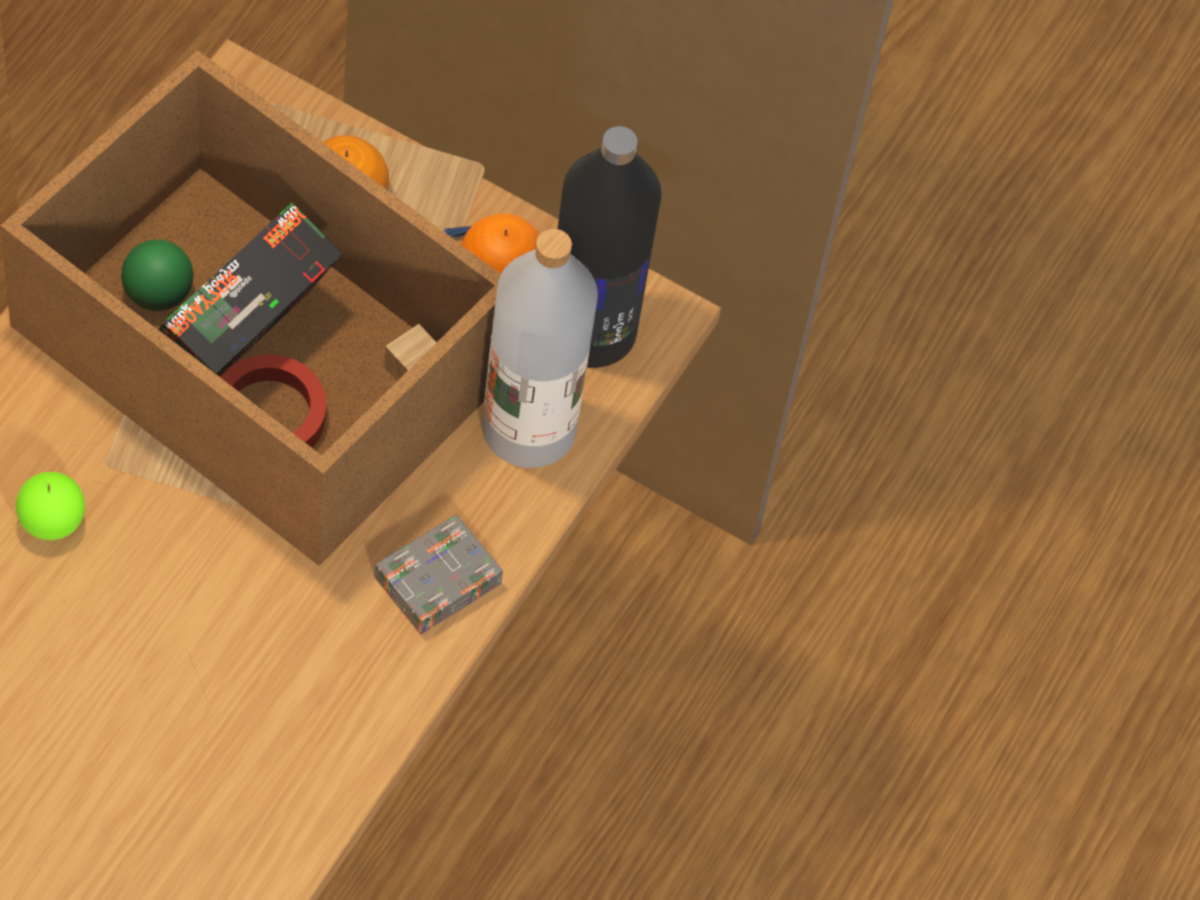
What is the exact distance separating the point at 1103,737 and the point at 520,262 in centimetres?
134.1

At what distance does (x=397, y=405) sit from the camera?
329.5 centimetres

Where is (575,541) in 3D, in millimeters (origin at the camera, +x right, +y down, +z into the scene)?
(-29, 107, 4392)

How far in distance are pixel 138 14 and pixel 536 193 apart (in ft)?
2.833

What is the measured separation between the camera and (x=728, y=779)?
4.256 m

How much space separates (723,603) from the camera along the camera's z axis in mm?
4368

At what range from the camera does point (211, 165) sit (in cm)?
356.9

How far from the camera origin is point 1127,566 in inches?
174.74

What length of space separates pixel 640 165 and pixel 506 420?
271 millimetres

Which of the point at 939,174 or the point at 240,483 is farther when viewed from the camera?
the point at 939,174

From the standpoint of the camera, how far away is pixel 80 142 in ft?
15.130

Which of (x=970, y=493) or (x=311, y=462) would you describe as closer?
(x=311, y=462)

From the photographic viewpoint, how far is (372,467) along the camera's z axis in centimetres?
334.3

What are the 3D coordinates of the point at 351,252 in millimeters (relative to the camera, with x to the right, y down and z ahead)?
(-231, -184, 3499)

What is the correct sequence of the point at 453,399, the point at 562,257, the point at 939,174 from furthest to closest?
the point at 939,174 → the point at 453,399 → the point at 562,257

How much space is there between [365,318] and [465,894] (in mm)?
888

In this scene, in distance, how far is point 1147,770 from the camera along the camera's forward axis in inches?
169.55
